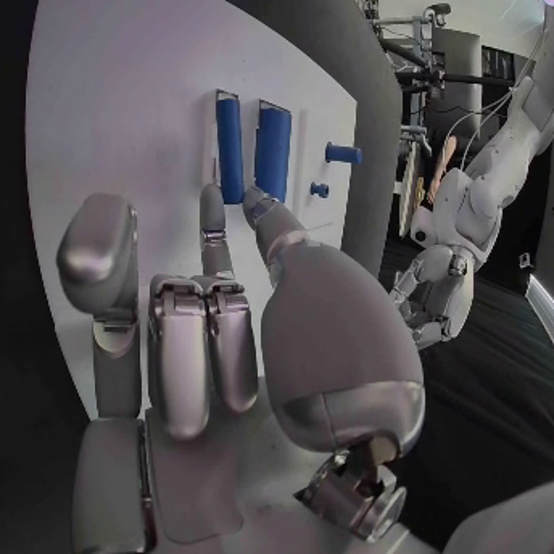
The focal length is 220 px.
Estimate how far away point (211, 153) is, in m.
0.148
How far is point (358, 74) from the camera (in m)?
0.298
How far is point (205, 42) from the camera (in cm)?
12.2
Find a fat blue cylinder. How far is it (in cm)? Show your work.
Pixel: (272, 140)
Endpoints: (256, 152), (289, 154)
Size in pixels = √((289 − 256)² + (154 − 152)²) = 33 px
Real size ≈ 2.5 cm
Distance = focal length × real size / size in pixels = 220 × 2.5 / 33 = 16.7 cm
